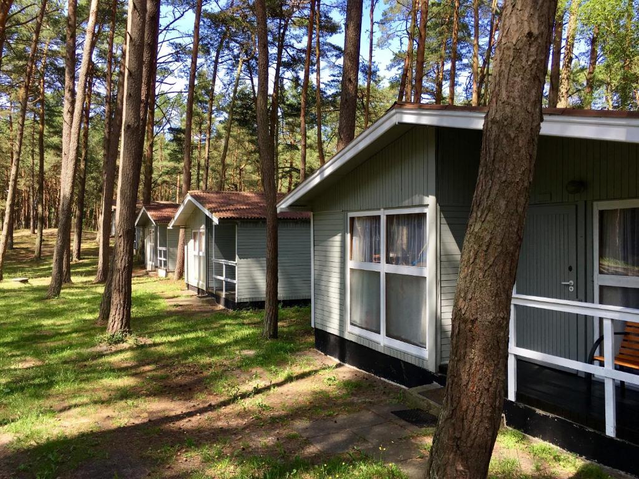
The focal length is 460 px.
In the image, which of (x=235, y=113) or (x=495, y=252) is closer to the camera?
(x=495, y=252)

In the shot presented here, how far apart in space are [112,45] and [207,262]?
34.8 ft

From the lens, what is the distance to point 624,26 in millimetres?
12945

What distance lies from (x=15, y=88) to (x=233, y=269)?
15.9 meters

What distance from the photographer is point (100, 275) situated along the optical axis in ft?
57.8

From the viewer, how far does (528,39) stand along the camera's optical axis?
8.23ft

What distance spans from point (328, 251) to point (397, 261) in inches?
71.6

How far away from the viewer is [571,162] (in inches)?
199

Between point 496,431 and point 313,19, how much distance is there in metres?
17.8

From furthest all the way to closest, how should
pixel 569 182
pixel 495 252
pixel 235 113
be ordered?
1. pixel 235 113
2. pixel 569 182
3. pixel 495 252

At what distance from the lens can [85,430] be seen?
4.73 meters

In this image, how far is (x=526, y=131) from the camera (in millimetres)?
2500

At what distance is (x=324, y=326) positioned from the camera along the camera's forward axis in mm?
7699

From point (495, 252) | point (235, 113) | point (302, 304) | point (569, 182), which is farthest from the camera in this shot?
point (235, 113)

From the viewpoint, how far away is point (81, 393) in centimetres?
592

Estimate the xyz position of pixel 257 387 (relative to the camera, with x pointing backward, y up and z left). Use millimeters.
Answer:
(-6078, -1952, 821)

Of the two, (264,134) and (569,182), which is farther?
(264,134)

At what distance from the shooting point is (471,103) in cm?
1916

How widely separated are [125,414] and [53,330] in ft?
17.7

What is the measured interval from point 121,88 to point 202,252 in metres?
7.15

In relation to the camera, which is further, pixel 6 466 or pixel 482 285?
pixel 6 466

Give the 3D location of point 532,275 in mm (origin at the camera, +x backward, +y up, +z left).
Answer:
(-5633, -447, -2611)

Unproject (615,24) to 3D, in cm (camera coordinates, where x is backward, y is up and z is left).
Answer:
(-1287, 602, -829)
